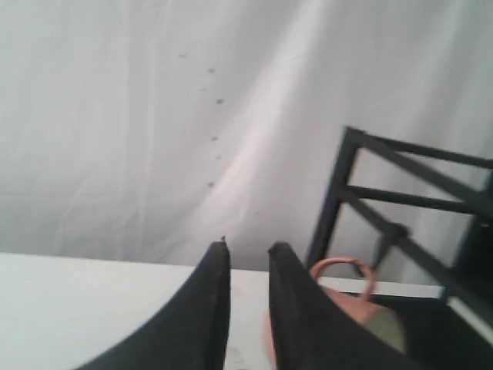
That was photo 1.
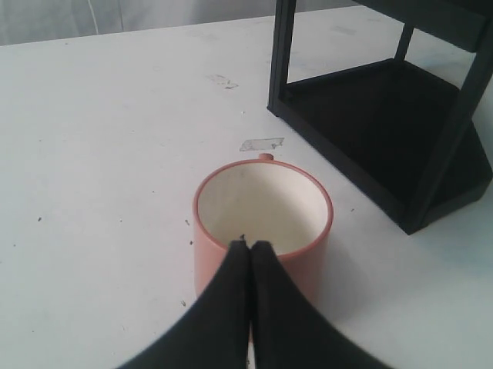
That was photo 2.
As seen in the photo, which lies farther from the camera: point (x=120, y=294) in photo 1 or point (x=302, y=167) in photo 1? point (x=302, y=167) in photo 1
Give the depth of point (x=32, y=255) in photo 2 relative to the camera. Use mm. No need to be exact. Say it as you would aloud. two hundred ninety millimetres
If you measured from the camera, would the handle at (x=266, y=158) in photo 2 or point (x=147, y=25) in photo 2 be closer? the handle at (x=266, y=158) in photo 2
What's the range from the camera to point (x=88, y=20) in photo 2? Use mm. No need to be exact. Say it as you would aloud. seven hundred twenty millimetres
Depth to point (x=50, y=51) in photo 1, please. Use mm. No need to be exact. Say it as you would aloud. six hundred fifty-six millimetres
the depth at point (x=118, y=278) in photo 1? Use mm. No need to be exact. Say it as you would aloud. six hundred fifty-seven millimetres
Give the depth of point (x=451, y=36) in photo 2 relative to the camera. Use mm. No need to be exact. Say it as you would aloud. two hundred forty-one millimetres
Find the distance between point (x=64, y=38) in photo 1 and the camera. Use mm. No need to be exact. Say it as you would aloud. six hundred fifty-four millimetres
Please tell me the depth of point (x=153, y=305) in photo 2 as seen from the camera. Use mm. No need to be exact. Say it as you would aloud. two hundred fifty-nine millimetres
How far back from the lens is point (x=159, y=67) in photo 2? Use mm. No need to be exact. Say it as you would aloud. five hundred seventy-nine millimetres
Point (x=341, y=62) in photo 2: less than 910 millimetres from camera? yes
